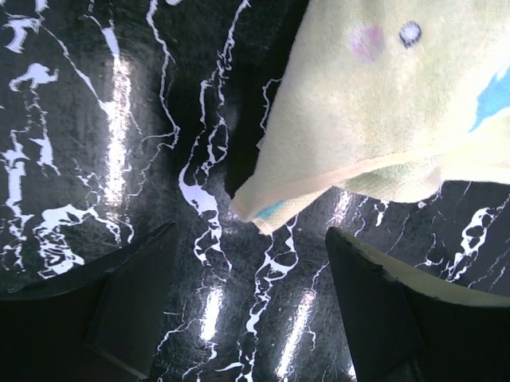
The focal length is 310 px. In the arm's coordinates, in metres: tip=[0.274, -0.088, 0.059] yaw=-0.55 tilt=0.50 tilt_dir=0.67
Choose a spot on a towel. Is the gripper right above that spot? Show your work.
Towel: pixel (351, 135)
Spot straight below the gripper: (242, 206)
Error right in the picture ≈ 0.046 m
Error up in the picture ≈ 0.045 m
Picture right, in the arm's axes = (cos(yaw), sin(yaw)) = (cos(-0.55), sin(-0.55)) = (0.853, -0.523)
Picture up, in the arm's axes = (-sin(yaw), cos(yaw)) = (0.523, 0.853)
Move = error right × picture right + error up × picture up = 0.046 × (0.853, -0.523) + 0.045 × (0.523, 0.853) = (0.063, 0.014) m
Target = tip + move = (0.274, -0.088) + (0.063, 0.014) = (0.337, -0.074) m
Length of the move = √(0.063² + 0.014²) = 0.065 m
Lined up (within 0.02 m)? 0.065 ≥ 0.02, so no
